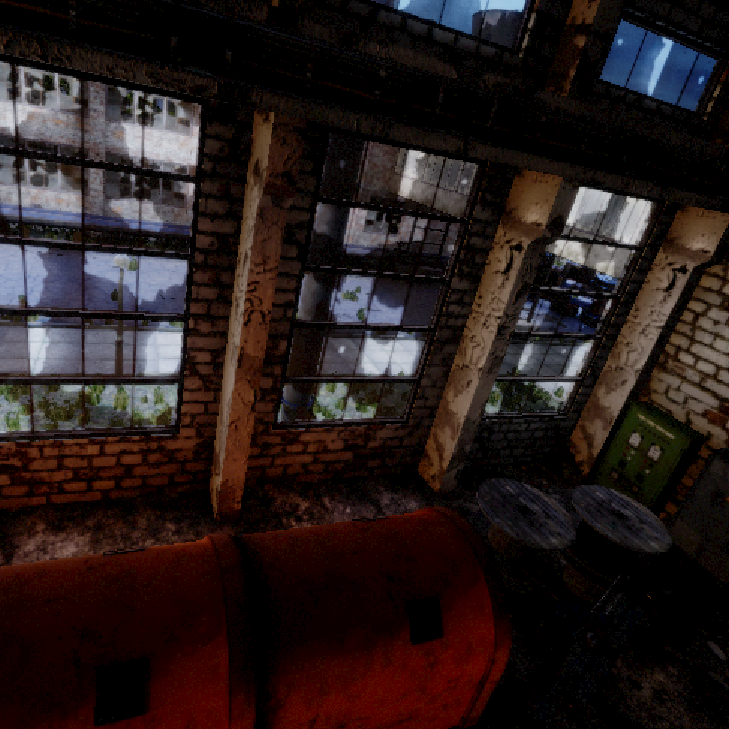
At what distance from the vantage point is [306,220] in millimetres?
7036

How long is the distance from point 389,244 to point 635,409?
839 inches

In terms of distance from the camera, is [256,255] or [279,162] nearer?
[279,162]

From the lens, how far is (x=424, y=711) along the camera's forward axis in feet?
18.7

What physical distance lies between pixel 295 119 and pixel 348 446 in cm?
615

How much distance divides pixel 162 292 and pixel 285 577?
15675 millimetres

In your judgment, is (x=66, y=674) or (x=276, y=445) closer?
(x=66, y=674)

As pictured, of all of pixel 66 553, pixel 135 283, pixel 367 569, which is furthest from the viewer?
pixel 135 283

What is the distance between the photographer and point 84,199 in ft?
71.7

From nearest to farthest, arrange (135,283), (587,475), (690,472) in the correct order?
(690,472), (587,475), (135,283)

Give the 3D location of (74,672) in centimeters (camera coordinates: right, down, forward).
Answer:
(-239, 253, 387)

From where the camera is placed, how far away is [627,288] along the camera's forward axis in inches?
421

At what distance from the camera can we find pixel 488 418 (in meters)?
10.9

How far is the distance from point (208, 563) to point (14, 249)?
2012 centimetres

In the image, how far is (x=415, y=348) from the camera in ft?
61.7

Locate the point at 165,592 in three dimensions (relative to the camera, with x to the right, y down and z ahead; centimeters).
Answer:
(-190, 215, 451)

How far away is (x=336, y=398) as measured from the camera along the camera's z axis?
1383 cm

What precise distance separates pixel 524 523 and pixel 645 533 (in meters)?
2.26

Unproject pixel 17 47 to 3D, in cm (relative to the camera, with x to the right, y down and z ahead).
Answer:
(-324, -296, 408)

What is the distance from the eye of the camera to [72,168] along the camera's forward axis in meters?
29.3

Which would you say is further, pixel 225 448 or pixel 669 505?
pixel 669 505

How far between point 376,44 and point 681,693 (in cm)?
981

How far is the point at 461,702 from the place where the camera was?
5995 millimetres
